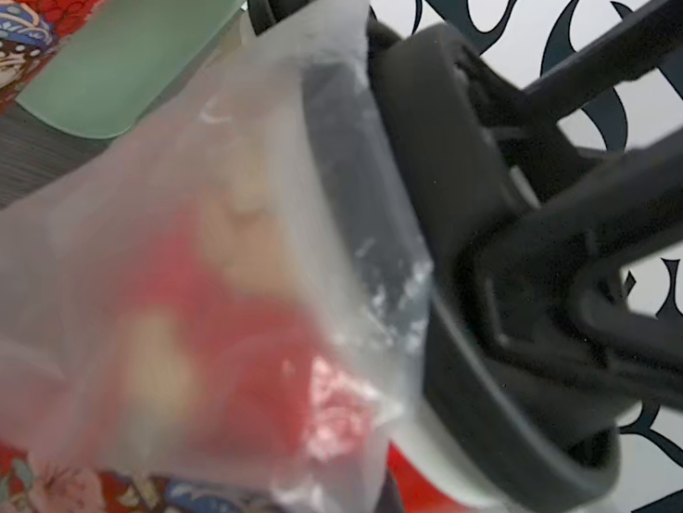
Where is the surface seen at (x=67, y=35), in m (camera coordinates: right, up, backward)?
(-0.097, 0.074, -0.212)

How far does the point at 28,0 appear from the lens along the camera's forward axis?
18.5cm

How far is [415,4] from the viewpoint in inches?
28.36

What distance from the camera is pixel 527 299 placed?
82mm

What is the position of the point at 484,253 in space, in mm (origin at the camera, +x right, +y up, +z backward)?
(19, 1, -82)

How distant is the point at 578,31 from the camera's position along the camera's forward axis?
818 millimetres

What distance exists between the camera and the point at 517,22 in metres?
0.78

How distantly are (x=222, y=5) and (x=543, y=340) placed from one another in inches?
11.14

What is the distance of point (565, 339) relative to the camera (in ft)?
0.28

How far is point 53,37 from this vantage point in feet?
0.68

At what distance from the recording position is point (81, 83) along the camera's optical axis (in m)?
0.33

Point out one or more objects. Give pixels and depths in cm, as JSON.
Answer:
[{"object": "mint-green cup", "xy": [139, 36], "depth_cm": 31.7}]
